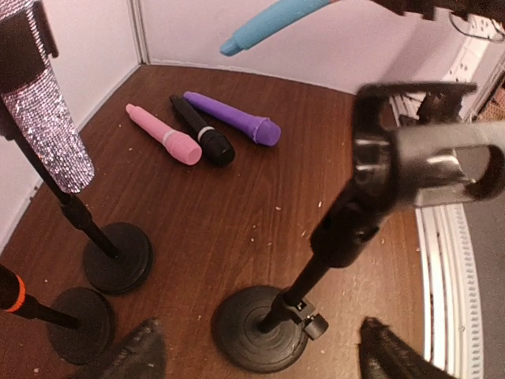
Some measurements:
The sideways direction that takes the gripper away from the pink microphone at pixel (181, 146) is right.
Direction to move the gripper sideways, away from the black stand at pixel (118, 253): right.
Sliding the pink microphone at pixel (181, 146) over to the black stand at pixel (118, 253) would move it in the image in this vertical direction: down.
